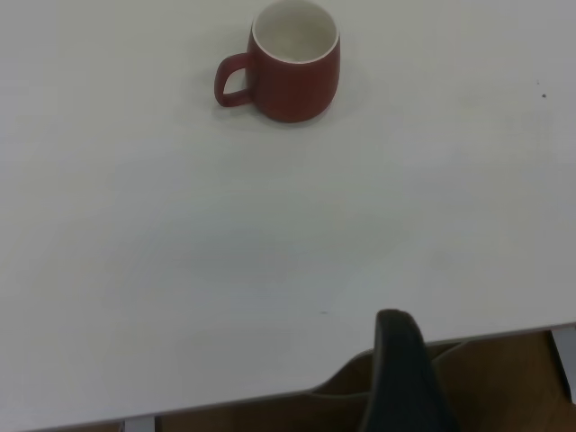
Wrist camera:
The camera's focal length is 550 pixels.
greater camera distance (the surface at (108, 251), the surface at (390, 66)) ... the surface at (390, 66)
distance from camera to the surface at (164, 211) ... 49.3 cm
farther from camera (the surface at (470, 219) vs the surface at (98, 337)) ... the surface at (470, 219)
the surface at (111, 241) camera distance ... 47.8 cm
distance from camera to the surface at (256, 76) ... 50.5 cm
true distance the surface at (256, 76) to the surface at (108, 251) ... 20.4 cm
